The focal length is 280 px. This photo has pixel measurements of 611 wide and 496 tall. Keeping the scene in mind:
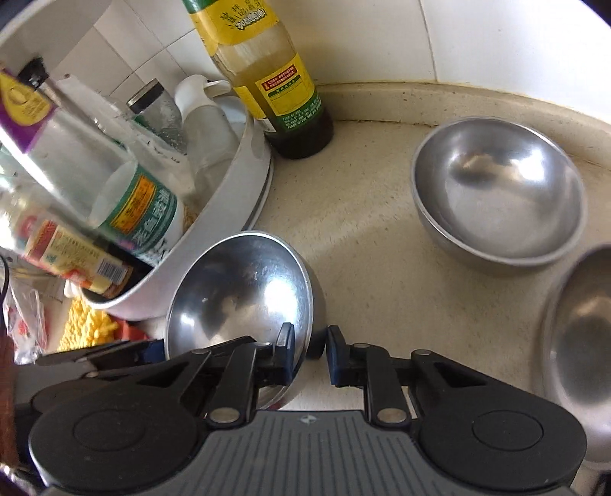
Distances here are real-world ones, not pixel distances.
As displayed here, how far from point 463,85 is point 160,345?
13.26 inches

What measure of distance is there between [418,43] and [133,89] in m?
0.440

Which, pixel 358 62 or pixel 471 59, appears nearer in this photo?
pixel 471 59

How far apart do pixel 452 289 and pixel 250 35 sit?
23.6cm

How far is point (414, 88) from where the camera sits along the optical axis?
0.211 meters

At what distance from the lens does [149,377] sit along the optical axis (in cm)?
6.8

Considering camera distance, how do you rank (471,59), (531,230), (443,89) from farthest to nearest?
(443,89), (471,59), (531,230)

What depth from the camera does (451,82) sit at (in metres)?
0.195

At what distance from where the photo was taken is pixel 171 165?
24.9 cm

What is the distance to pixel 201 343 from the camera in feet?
0.556

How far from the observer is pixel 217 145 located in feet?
0.777

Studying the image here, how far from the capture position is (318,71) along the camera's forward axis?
252 mm

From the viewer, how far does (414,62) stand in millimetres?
195

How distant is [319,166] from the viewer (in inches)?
10.55

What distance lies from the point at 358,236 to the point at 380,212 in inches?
1.05

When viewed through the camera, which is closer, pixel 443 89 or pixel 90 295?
pixel 443 89

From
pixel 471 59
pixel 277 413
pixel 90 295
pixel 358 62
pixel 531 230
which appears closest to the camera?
pixel 277 413

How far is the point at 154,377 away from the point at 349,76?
0.297 metres

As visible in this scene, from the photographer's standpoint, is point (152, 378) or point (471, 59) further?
point (471, 59)

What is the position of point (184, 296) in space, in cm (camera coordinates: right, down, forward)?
(-7.8, 2.2, 16.8)

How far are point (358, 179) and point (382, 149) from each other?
0.141ft

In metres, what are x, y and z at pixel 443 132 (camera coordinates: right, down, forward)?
(0.092, -0.087, 0.161)

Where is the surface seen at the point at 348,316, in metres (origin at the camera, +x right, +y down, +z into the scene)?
(0.028, 0.037, 0.188)
